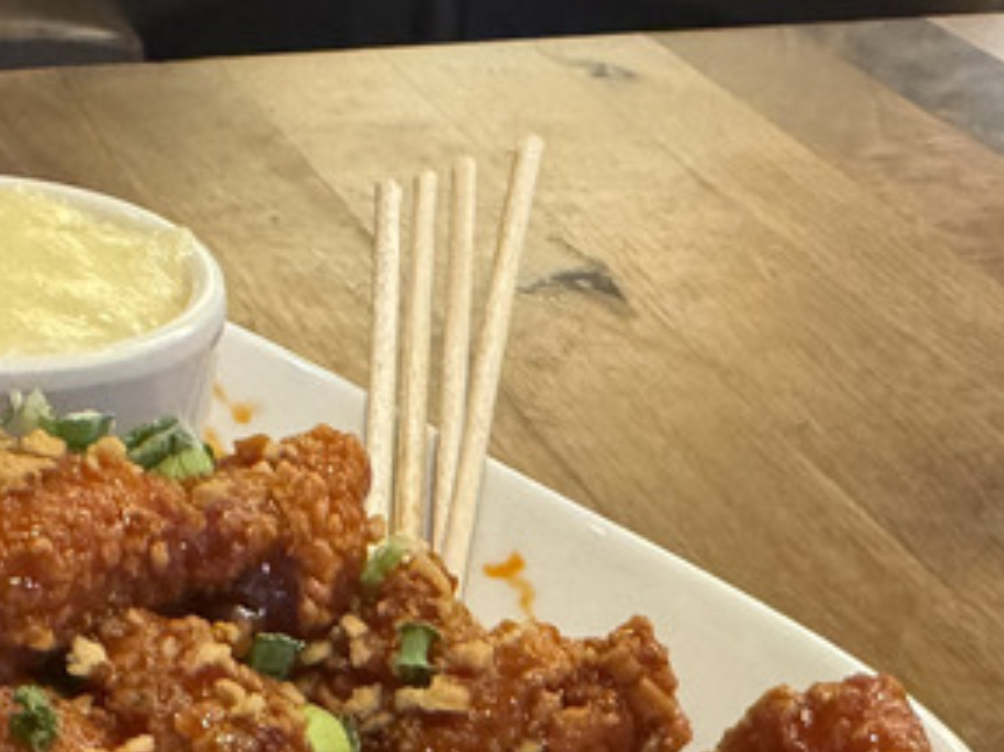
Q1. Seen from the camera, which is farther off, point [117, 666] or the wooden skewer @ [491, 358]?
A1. wooden skewer @ [491, 358]

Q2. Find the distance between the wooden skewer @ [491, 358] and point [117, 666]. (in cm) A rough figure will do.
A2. 15

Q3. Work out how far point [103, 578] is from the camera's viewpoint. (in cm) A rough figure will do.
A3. 33

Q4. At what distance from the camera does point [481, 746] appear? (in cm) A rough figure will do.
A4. 34

